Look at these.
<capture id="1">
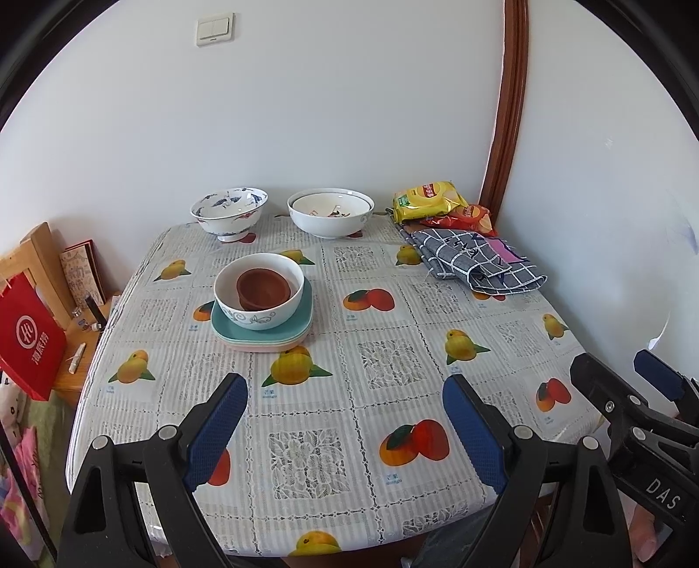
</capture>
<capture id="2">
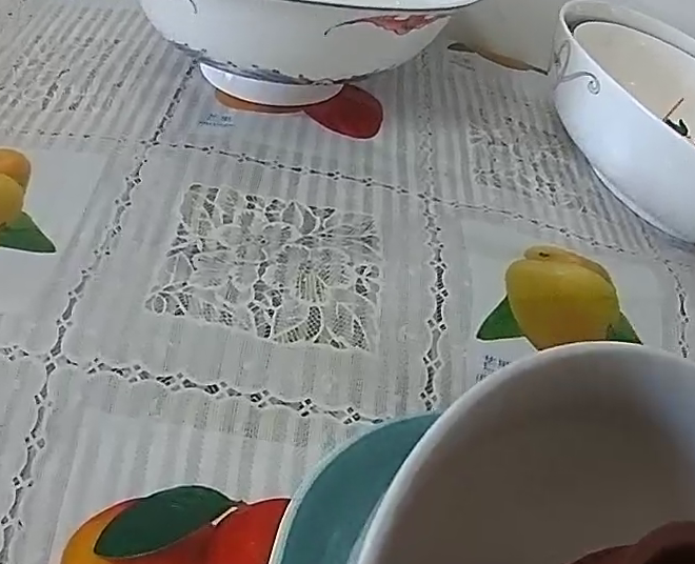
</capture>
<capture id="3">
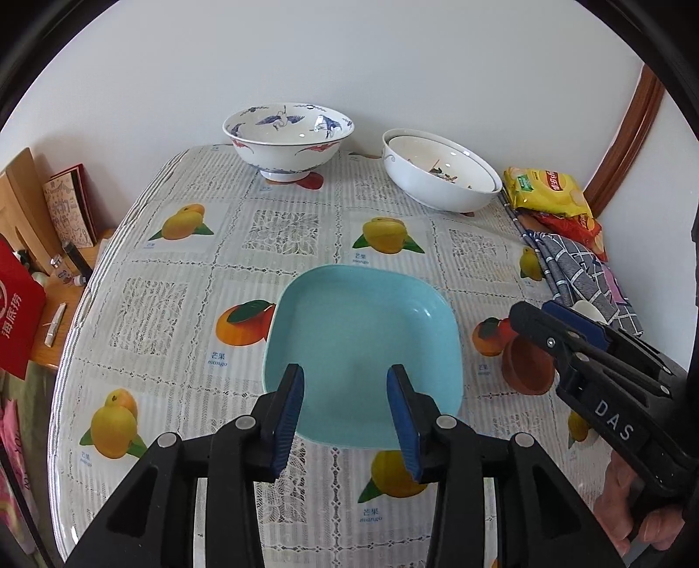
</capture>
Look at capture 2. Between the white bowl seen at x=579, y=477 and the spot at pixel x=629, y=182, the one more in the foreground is the white bowl seen at x=579, y=477.
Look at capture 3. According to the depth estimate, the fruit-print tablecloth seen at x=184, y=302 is 22.2 centimetres from the camera.
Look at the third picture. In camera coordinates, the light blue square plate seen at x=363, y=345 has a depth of 22.0 centimetres.
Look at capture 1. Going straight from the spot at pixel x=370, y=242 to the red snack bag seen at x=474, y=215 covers 29.2 centimetres.
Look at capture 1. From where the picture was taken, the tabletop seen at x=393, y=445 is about 26.6 centimetres away.
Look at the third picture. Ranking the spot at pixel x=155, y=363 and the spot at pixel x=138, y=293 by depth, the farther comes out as the spot at pixel x=138, y=293.
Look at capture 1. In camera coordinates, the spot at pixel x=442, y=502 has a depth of 21.4 centimetres.
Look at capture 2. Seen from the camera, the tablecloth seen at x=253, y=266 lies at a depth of 23.7 centimetres.
